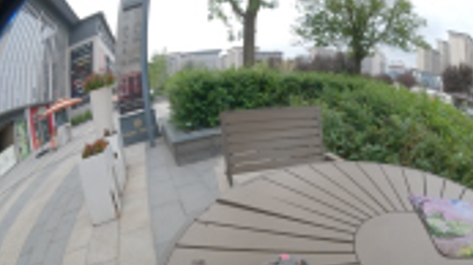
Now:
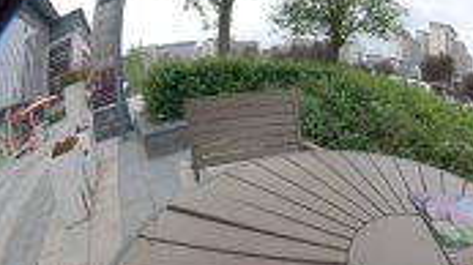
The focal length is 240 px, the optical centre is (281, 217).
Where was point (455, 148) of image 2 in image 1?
[468, 160]
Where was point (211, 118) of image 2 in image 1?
[244, 130]
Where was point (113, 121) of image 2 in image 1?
[140, 127]
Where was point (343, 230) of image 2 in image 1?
[353, 221]
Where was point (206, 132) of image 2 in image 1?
[239, 142]
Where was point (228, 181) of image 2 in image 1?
[264, 183]
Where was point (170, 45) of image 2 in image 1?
[195, 53]
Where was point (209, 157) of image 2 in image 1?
[240, 165]
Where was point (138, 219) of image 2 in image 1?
[167, 220]
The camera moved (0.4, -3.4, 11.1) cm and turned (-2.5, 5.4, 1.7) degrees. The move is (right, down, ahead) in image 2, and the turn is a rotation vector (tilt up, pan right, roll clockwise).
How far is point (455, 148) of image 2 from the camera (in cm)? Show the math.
Match in image 1: (468, 160)
Lens distortion: too large to triangulate
Depth ≈ 134.1 cm
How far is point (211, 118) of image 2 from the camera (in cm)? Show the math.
Match in image 1: (244, 130)
Lens distortion: too large to triangulate
Depth ≈ 88.7 cm
